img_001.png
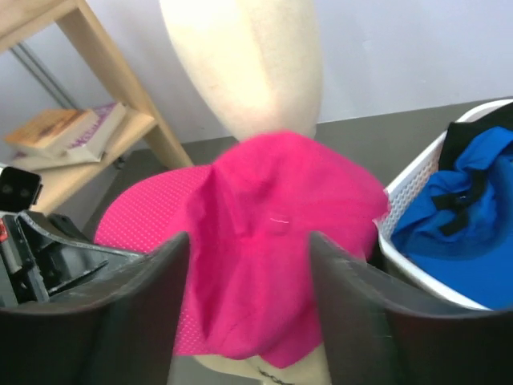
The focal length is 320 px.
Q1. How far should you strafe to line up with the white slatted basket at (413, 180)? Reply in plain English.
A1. My estimate is 24.9 centimetres right.

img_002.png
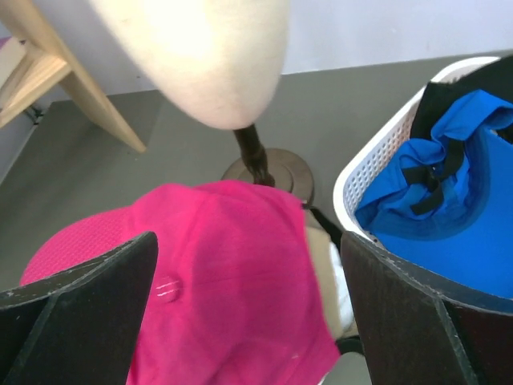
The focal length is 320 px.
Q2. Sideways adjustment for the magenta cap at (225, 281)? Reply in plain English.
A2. For the magenta cap at (225, 281): 1.4 centimetres left.

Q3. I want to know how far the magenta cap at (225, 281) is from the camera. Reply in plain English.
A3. 18.5 centimetres, roughly.

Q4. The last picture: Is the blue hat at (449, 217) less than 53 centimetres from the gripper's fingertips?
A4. Yes.

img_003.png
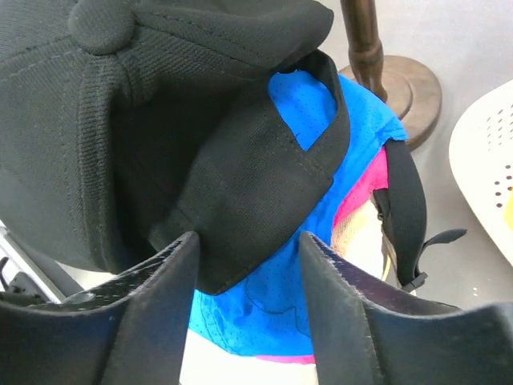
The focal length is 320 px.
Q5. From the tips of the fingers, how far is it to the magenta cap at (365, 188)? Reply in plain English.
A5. I'd put it at 6.4 centimetres.

